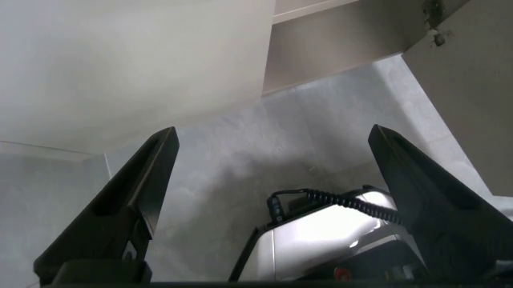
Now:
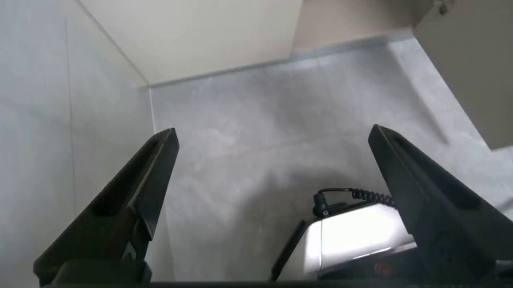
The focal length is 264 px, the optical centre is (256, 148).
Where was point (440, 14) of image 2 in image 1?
[435, 45]
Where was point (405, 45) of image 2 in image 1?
[393, 62]
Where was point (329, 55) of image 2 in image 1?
[306, 81]
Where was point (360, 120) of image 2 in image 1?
[345, 158]
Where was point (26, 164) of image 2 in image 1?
out of view
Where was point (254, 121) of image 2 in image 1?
[226, 170]
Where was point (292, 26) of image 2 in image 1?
[257, 81]
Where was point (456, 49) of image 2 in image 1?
[454, 87]
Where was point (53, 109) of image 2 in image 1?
out of view
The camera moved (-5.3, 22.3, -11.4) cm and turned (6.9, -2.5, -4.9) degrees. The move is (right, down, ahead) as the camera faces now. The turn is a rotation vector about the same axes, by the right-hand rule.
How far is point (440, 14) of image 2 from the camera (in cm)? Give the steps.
Same point in image 1: (435, 45)
Lens distortion: small
With the camera's turn undone = (435, 45) rotated by (-6.9, 2.5, 4.9) degrees = (452, 93)
Disparity in y = 93 - 14 = 79 px
Pixels from centre = 93 - 148 = -55 px
Depth = (focal length * move down - pixels from centre * move ahead) / disparity = (264 * 22.3 - (-55) * (-11.4)) / 79 = (5887.2 - 627) / 79 = 5260.2 / 79 = 66.6 cm
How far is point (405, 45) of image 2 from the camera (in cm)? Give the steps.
Same point in image 1: (393, 62)
Lens distortion: small
With the camera's turn undone = (393, 62) rotated by (-6.9, 2.5, 4.9) degrees = (409, 107)
Disparity in y = 107 - 45 = 62 px
Pixels from centre = 107 - 148 = -41 px
Depth = (focal length * move down - pixels from centre * move ahead) / disparity = (264 * 22.3 - (-41) * (-11.4)) / 62 = (5887.2 - 467.4) / 62 = 5419.8 / 62 = 87.4 cm
